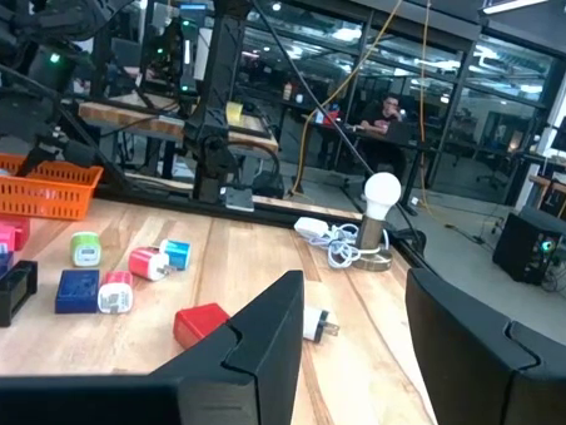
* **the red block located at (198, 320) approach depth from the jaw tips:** 23.2 cm
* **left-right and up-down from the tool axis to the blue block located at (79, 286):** left: 25.9 cm and down: 14.3 cm
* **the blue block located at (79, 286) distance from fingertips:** 39.5 cm
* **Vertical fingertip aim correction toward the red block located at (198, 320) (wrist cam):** down
